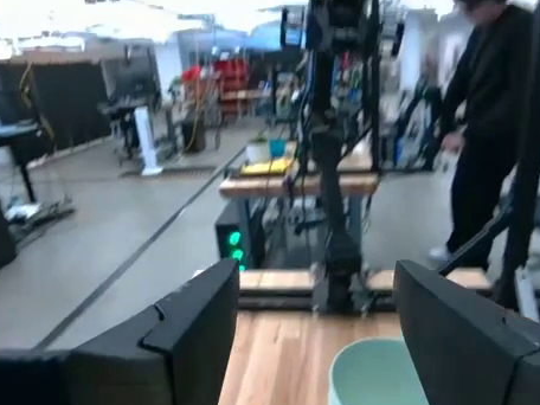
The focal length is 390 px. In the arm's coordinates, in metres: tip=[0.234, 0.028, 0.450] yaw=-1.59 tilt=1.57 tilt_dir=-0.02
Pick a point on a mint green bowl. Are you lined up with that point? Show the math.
Mint green bowl: pixel (374, 384)
Where the gripper would land if it went straight down: below the image
Offset right in the image ≈ 0.065 m
Offset up in the image ≈ 0.261 m
Image right, in the arm's axes = (cos(yaw), sin(yaw)) = (cos(-1.59), sin(-1.59)) = (-0.019, -1.000)
Image up, in the arm's axes = (-sin(yaw), cos(yaw)) = (1.000, -0.019)
Move = offset right × image right + offset up × image up = 0.065 × (-0.019, -1.000) + 0.261 × (1.000, -0.019) = (0.260, -0.070) m
New position = tip + move = (0.234, 0.028) + (0.260, -0.070) = (0.494, -0.042) m
Distance to move = √(0.260² + (-0.070)²) = 0.269 m
Lined up (within 0.02 m)? 0.269 ≥ 0.02, so no
